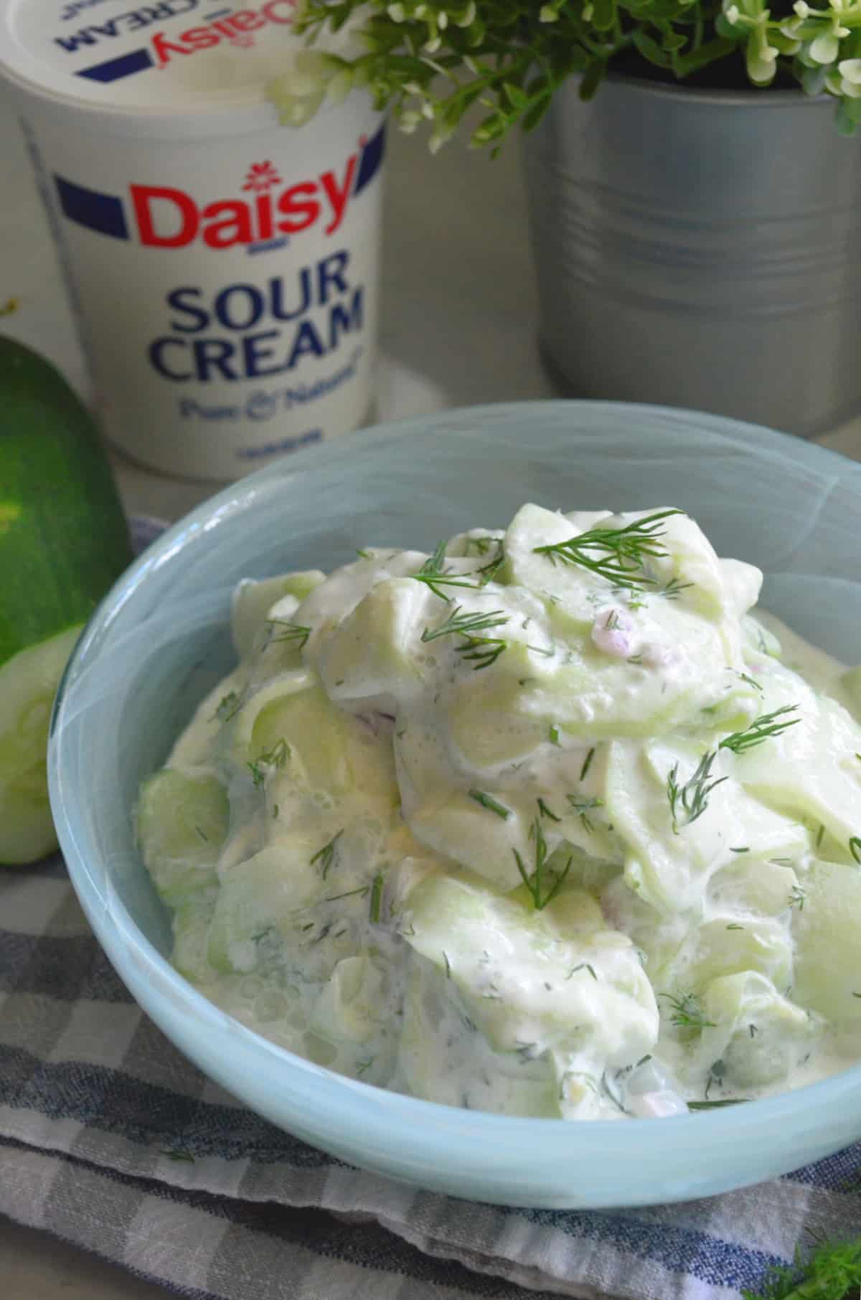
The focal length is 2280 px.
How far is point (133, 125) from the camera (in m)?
0.513
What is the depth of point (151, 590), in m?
0.489
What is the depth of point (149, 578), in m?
0.488
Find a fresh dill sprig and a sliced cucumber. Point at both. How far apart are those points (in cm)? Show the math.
Fresh dill sprig: pixel (615, 550), depth ≈ 43.8 cm
Sliced cucumber: pixel (181, 831), depth ≈ 45.7 cm
Difference across the image ≈ 10.2 cm
Depth difference = 45.7 − 43.8 = 1.9 cm
Distance = √(difference across the image² + depth difference²) = √(10.2² + 1.9²) = 10.4 cm
